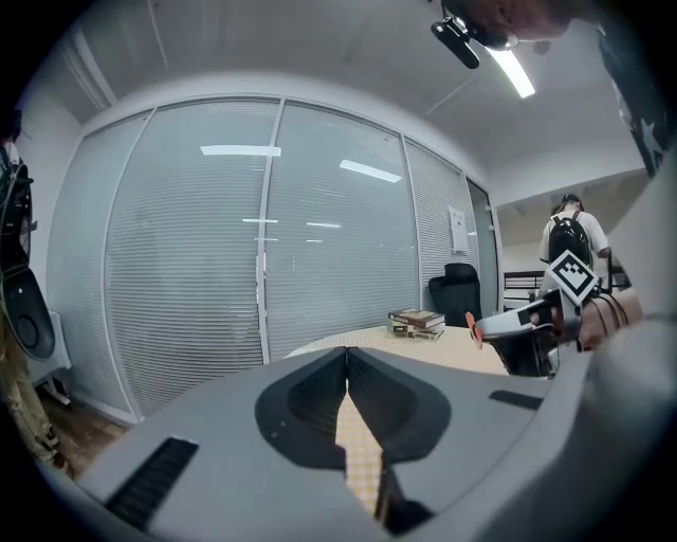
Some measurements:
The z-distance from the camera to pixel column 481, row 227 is 1.93 metres.
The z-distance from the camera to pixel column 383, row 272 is 1.05 metres.
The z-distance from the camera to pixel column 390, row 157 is 1.15 metres.
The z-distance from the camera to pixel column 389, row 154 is 1.15 metres.
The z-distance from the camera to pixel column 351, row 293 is 0.96 metres.
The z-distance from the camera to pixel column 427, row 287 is 1.20 metres.
